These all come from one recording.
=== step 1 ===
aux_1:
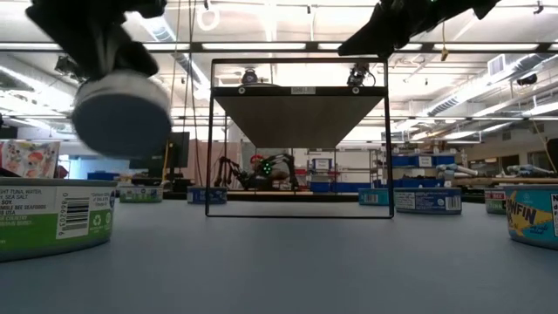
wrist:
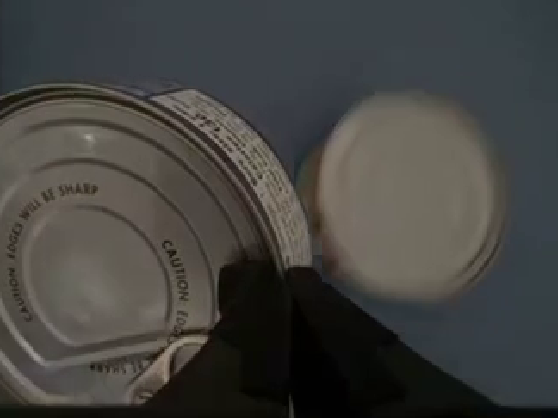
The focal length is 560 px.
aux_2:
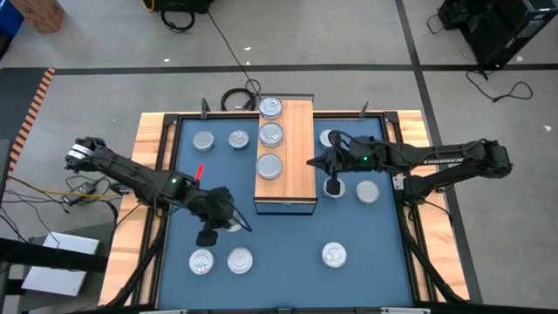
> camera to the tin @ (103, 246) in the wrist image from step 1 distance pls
12.1 cm
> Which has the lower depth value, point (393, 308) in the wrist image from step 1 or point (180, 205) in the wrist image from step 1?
point (180, 205) in the wrist image from step 1
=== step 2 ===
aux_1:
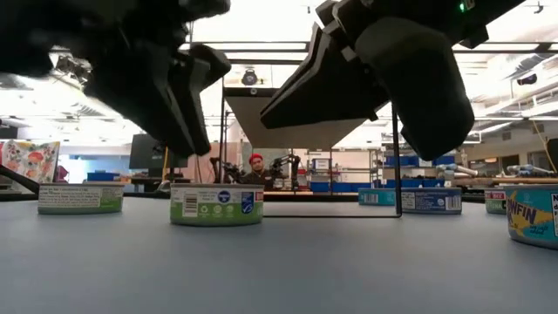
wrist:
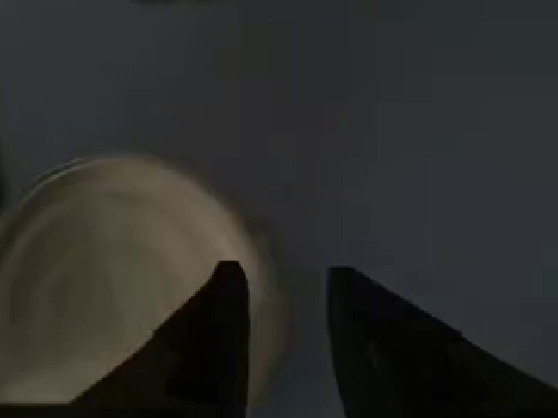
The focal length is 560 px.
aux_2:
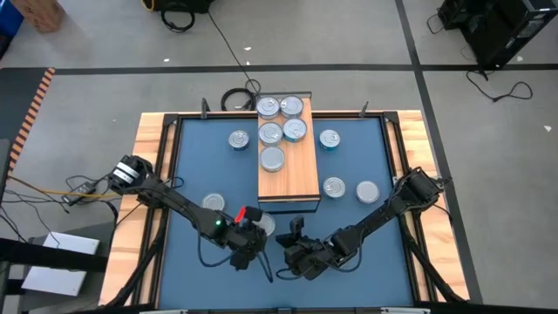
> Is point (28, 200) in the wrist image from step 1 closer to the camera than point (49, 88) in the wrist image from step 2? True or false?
true
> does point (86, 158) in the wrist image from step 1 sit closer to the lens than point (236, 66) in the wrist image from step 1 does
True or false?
true
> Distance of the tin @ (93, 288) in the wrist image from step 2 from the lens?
17.4 cm
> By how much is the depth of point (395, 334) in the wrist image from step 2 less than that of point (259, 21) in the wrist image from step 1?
17.4 cm
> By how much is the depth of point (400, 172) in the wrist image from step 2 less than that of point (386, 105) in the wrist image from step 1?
6.4 cm
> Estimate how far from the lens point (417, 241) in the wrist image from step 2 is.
16.3 cm
